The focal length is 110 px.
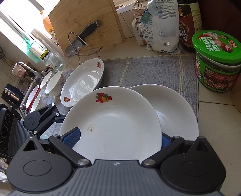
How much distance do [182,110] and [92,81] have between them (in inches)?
10.29

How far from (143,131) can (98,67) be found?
0.27m

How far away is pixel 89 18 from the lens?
263 millimetres

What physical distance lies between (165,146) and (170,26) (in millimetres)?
227

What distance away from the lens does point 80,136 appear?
133 millimetres

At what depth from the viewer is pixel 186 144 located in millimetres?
76

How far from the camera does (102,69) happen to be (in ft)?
0.98

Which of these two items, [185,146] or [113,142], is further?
[113,142]

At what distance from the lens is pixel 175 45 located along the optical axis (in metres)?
0.20

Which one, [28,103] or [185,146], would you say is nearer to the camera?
[185,146]

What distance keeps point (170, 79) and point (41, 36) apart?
0.59 m

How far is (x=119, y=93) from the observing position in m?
0.16

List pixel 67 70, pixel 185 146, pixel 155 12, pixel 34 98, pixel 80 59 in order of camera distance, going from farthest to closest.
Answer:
pixel 34 98
pixel 67 70
pixel 80 59
pixel 155 12
pixel 185 146

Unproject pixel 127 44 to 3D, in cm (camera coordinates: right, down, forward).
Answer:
(3.7, -20.4, 35.3)

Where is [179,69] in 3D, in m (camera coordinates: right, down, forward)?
(0.137, -0.074, 0.207)

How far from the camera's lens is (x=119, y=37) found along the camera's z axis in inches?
10.46

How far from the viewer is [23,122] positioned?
0.562ft
